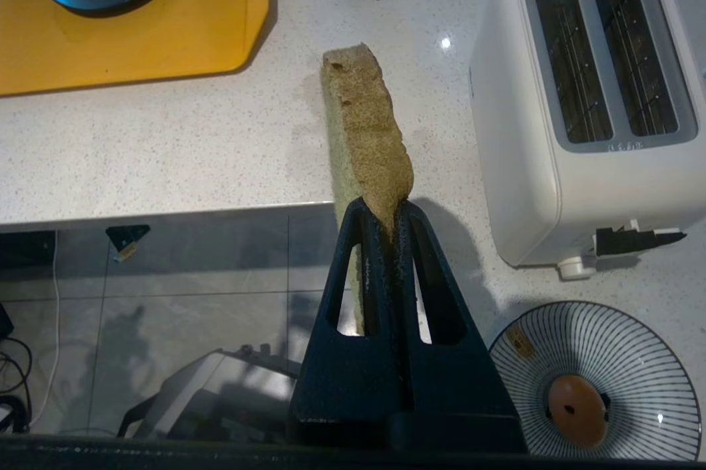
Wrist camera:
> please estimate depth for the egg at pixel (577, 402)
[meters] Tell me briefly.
Relative to the camera, the egg at pixel (577, 402) sits at a depth of 0.352 m.
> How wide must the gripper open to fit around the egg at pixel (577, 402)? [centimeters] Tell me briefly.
The width across the egg at pixel (577, 402) works out to 4.4 cm.
